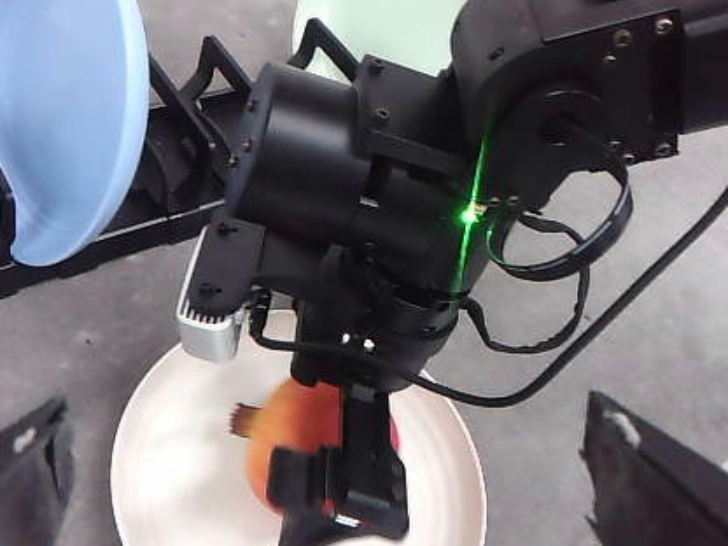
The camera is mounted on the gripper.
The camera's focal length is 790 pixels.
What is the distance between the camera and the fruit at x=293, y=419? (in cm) The fruit at x=293, y=419 sits about 36.8cm away.
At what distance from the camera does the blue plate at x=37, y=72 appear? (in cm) About 48.2cm from the camera.
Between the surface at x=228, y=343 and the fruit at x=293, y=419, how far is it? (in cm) My estimate is 6.2cm.
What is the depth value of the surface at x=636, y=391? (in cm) About 56.7cm from the camera.
